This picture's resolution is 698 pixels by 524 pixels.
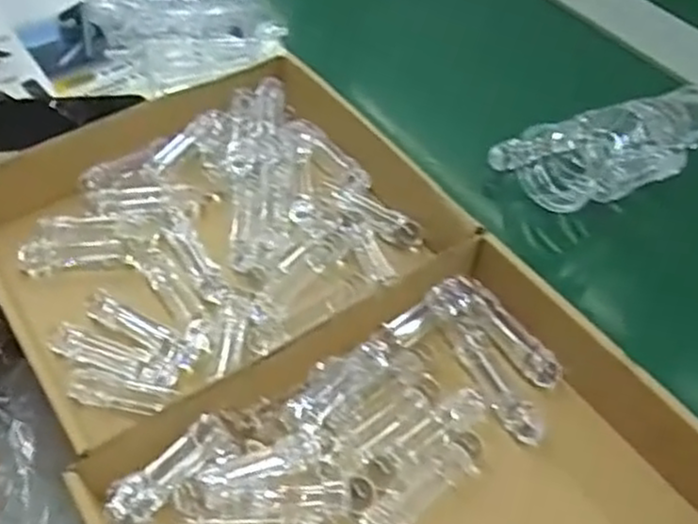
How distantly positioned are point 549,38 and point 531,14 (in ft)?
0.163

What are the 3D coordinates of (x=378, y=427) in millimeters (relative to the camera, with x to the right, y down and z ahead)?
(18, 105, 478)

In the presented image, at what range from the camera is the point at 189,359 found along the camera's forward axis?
1.691 ft

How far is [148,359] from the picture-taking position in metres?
0.505

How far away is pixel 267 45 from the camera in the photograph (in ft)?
2.226

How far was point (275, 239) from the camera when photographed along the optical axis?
57.9 centimetres

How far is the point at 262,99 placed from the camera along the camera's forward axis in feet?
2.128

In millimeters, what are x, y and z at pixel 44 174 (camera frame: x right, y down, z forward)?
(-245, -70, 596)

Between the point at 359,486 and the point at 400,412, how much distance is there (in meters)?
0.059

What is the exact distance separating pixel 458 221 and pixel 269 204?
0.502ft

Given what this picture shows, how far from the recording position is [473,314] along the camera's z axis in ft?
1.752

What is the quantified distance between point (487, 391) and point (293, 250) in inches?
7.12

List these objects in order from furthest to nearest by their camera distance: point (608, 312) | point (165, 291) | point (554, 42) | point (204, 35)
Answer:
point (608, 312)
point (554, 42)
point (204, 35)
point (165, 291)

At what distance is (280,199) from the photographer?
0.606 meters

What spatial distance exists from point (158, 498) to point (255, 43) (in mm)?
414

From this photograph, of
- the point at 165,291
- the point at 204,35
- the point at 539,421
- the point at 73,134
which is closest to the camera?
the point at 539,421

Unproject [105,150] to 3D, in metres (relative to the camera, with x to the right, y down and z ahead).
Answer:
(-0.204, -0.093, 0.621)

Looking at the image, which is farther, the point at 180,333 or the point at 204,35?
the point at 204,35

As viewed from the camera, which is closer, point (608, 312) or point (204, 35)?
point (204, 35)

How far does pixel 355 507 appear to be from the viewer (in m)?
0.443

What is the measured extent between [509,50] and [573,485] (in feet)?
2.704

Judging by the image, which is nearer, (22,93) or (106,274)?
(106,274)

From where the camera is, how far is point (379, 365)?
49.6cm
